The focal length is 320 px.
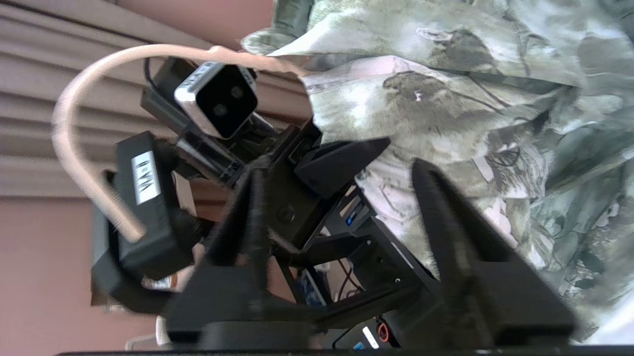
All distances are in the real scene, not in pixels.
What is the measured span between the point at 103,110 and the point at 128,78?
172mm

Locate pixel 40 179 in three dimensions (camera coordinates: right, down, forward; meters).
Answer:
(-1.134, 0.002, 1.298)

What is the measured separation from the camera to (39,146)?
123.5 centimetres

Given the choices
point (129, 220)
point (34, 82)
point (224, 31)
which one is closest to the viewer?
point (129, 220)

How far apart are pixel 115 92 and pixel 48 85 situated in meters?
0.203

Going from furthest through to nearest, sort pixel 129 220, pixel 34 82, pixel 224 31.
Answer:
pixel 224 31
pixel 34 82
pixel 129 220

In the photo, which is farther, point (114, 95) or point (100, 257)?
point (114, 95)

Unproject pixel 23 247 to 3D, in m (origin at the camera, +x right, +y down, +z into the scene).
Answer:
(-1.091, 0.256, 1.177)

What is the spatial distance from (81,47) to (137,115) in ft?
1.012

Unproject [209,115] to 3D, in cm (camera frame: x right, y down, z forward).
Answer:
(-7.0, -4.2, 20.9)

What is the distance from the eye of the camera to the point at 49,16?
1031mm

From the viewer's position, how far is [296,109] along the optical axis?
174.5cm

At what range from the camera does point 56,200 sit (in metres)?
1.376

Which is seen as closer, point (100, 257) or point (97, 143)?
point (100, 257)

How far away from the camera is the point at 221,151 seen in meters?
0.233

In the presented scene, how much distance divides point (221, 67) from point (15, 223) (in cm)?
151.9

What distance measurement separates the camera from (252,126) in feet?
0.800

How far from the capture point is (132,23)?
1159mm

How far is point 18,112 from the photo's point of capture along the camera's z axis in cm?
112.6

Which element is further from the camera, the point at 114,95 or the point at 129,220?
the point at 114,95

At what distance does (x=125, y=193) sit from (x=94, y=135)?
4.651 ft

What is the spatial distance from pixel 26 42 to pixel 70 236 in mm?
737

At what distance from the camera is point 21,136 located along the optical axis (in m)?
1.186
